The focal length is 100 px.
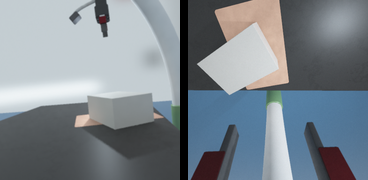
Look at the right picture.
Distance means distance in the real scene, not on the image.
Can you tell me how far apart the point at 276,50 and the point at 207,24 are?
0.801ft

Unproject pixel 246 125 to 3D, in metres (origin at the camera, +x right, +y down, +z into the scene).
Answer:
(-0.498, 0.561, 1.610)

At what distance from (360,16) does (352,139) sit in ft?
7.63

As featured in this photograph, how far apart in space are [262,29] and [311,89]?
335mm

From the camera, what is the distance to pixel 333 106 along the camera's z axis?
4.780 feet

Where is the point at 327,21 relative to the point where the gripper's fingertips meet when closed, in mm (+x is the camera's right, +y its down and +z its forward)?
(170, -271, 227)

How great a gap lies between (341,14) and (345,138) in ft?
7.38

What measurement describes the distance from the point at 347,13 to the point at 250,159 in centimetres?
286.1

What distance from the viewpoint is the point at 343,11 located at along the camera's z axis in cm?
33.6

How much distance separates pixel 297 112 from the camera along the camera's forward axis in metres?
1.49

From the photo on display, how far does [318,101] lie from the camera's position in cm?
139.2

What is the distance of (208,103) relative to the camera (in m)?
1.30

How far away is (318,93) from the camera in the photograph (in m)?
1.31

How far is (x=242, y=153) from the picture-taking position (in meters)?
2.17

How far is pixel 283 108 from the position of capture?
142.8cm

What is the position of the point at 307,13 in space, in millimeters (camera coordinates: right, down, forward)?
(91, -243, 331)

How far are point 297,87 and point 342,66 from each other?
203 mm

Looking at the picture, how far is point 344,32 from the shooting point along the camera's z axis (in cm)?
37.1

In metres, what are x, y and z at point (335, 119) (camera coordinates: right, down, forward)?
(0.871, 0.456, 1.633)
